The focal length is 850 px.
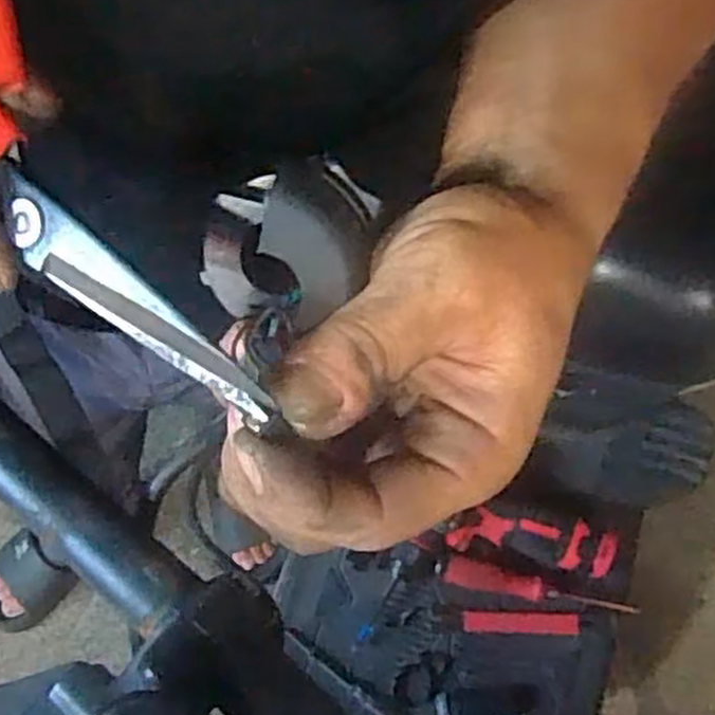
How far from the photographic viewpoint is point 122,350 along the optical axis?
52.3 centimetres

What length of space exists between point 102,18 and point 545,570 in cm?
75.2

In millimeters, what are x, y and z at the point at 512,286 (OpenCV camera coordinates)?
(37, -16, 221)

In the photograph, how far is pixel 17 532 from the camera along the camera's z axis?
1094mm

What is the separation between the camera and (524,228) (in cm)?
23.0

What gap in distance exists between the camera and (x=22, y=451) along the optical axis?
23.0cm

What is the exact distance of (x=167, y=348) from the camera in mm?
203

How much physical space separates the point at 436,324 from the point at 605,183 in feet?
0.29

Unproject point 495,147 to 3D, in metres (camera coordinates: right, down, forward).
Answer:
(0.039, -0.061, 0.277)

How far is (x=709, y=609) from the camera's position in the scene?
123.6 centimetres

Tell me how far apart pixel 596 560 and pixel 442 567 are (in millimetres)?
145

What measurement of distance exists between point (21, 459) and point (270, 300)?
8.7cm

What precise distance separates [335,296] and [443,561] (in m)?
0.68

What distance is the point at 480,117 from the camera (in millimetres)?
292

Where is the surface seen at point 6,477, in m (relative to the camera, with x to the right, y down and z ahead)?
(-0.099, 0.033, 0.227)

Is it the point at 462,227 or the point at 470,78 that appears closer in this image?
the point at 462,227

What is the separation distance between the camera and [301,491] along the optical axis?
0.20 m

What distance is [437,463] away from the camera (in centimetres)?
21.6

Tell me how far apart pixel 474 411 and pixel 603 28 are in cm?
14.0
